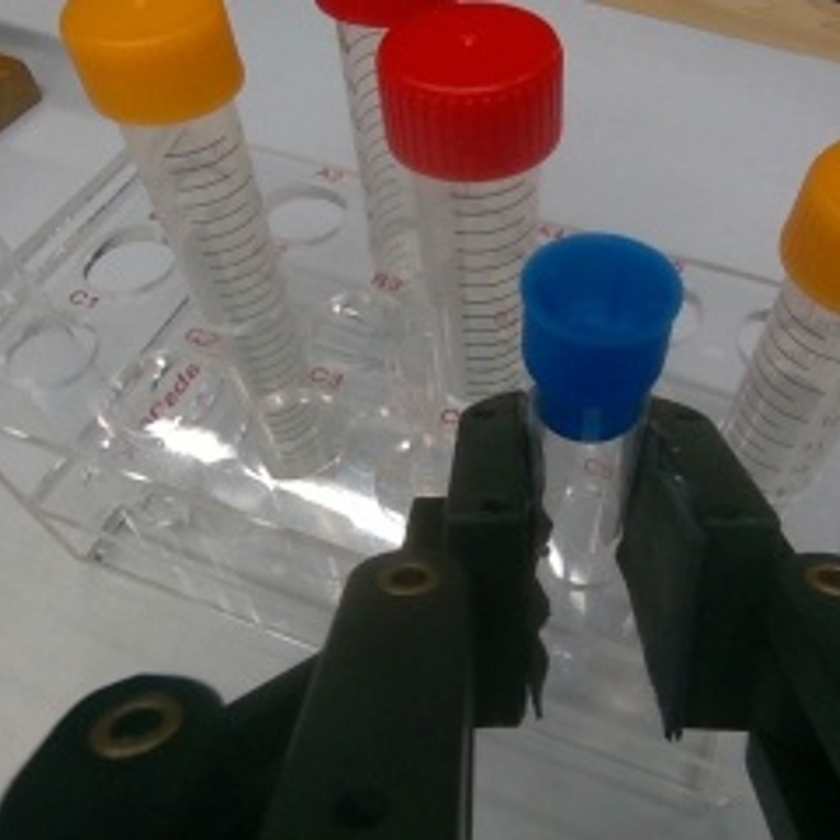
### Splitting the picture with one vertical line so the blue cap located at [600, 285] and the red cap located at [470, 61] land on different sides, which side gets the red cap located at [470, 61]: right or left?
left

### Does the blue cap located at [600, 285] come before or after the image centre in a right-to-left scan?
before

